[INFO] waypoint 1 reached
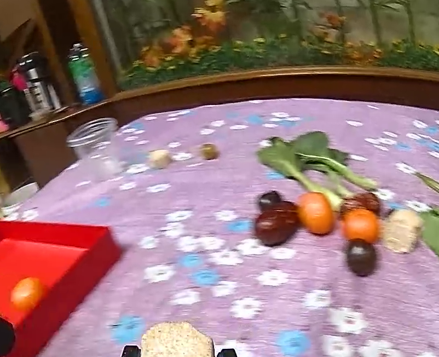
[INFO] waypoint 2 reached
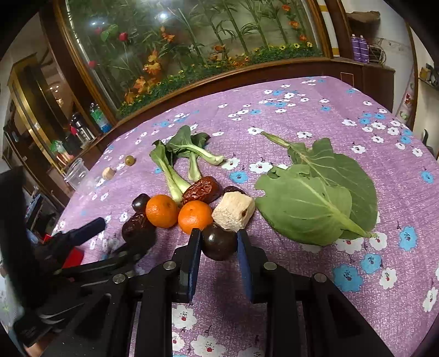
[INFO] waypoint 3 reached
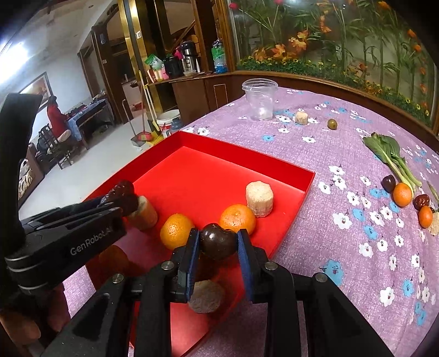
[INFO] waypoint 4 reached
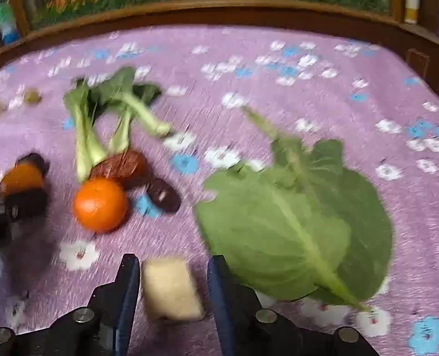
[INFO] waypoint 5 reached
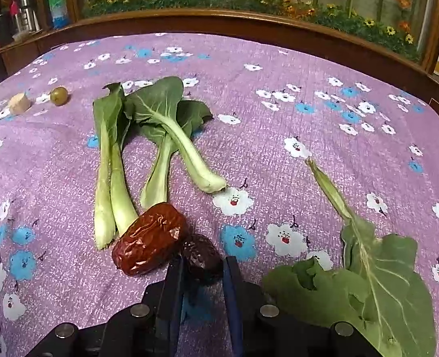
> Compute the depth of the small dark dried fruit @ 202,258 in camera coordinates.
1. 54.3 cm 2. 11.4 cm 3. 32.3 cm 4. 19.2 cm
2
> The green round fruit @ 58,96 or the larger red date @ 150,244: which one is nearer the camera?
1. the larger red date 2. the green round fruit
1
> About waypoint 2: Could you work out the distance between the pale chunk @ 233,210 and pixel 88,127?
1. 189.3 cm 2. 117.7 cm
1
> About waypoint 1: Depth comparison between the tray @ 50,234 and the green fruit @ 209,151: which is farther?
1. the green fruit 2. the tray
1
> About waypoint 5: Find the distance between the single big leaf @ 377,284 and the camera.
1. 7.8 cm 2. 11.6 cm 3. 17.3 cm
2
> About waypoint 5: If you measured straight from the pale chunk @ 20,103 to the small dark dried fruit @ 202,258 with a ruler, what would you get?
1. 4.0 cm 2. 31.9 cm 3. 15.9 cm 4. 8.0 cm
2
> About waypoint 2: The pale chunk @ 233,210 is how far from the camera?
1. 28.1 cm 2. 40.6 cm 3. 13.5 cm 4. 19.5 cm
3
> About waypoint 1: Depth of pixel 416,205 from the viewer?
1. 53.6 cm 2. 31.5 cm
2
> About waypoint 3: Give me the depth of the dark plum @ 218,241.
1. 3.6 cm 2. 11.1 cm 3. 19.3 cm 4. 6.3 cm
2
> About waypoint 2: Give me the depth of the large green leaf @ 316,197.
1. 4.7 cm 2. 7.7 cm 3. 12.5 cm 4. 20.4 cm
3
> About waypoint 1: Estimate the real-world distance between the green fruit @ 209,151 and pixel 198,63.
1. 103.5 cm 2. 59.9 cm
1
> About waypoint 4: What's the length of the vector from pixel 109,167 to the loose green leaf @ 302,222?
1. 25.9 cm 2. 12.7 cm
2
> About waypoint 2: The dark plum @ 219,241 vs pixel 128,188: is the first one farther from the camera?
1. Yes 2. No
2
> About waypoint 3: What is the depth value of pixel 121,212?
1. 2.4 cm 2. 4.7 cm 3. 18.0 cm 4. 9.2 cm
4
